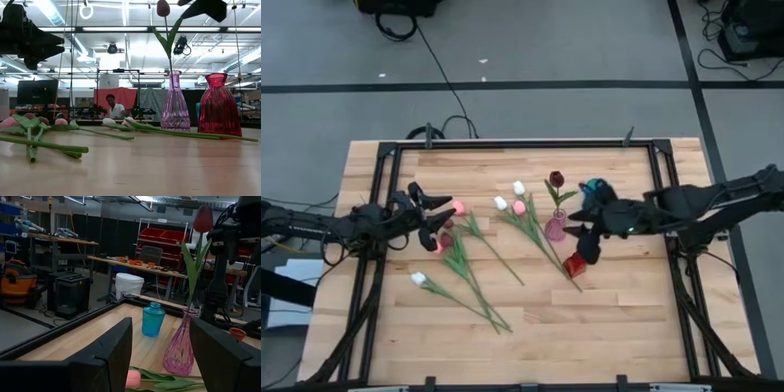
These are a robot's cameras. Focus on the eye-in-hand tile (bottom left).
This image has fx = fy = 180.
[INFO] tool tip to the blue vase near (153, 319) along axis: 37 cm.
